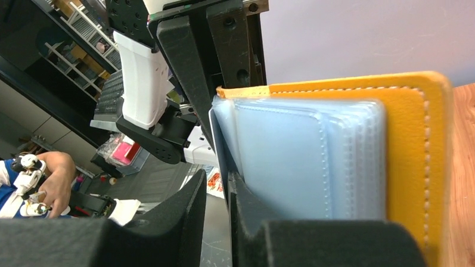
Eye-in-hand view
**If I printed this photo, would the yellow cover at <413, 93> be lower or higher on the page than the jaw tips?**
higher

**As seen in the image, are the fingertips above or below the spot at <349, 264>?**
above

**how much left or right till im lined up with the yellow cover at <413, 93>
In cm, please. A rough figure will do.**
6 to the right

